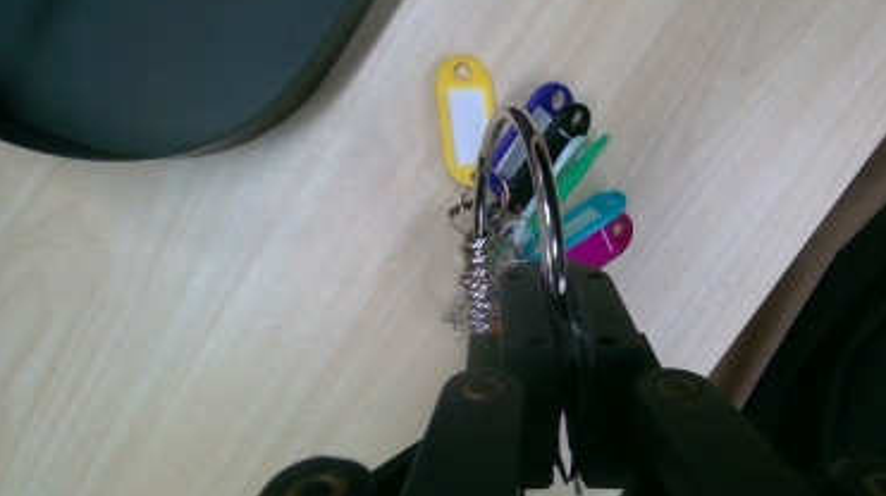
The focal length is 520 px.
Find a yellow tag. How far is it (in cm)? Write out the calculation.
Location: (464, 87)
Edges: (465, 56), (465, 184)
Apparent size = 184 - 56 = 128 px
Physical size ≈ 4.7 cm
Depth = focal length * physical size / apparent size = 520 * 4.7 / 128 = 19.1 cm
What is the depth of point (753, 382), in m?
0.300
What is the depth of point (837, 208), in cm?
27.5
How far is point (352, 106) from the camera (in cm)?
19.1
